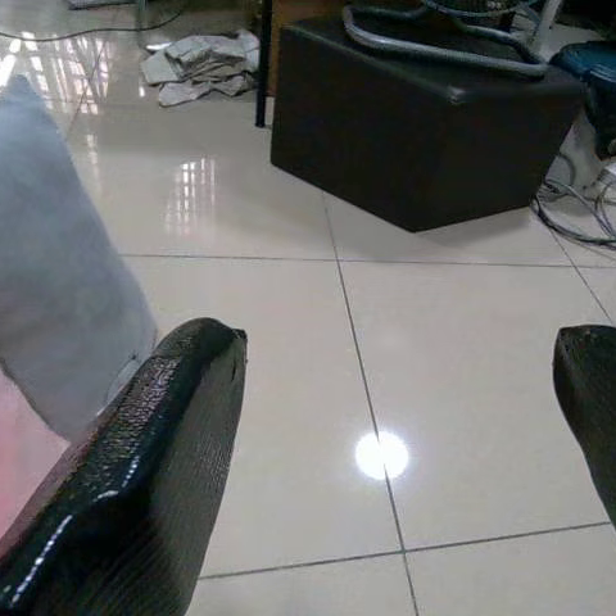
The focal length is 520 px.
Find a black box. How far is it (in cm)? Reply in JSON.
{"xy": [422, 122], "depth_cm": 91.3}
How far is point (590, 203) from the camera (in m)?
1.30
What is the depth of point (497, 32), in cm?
107.1
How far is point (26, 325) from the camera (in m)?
0.48
